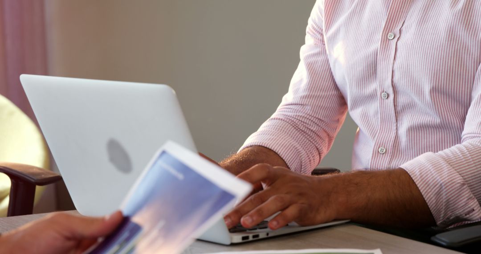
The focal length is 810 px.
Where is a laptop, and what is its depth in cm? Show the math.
Pixel: (116, 141)
Edge pixels: (20, 79), (337, 223)
Size in the image = √((337 − 20)² + (223 − 79)²) = 348 px
Actual size ≈ 44.0 cm
Depth = focal length × actual size ÷ size in the image = 810 × 44.0 ÷ 348 = 102.4 cm
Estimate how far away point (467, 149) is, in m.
1.32
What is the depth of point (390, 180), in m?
1.27
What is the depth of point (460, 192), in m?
1.29
